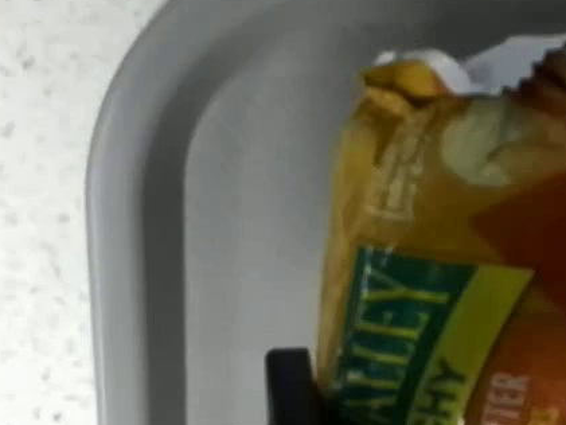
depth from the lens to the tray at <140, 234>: 21 cm
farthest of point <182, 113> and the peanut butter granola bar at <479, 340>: point <182, 113>
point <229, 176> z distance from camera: 22 cm
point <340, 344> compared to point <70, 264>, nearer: point <340, 344>
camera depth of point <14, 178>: 22 cm
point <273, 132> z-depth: 22 cm
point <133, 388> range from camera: 22 cm
